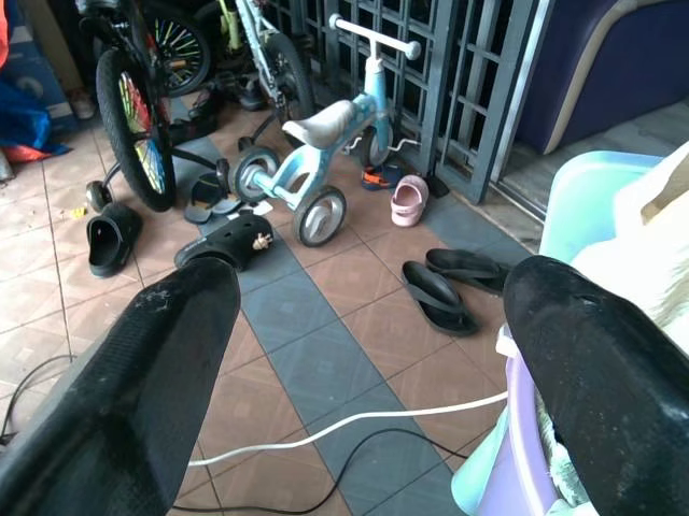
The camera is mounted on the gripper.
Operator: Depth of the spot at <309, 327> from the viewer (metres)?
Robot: 1.023
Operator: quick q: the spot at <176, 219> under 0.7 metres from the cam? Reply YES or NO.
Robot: NO.
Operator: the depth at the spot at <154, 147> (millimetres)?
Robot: 1209
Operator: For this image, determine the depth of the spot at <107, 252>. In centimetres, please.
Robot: 115.6
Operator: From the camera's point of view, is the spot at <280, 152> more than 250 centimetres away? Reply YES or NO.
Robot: NO.
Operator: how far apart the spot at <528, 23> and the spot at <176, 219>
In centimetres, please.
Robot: 104.2
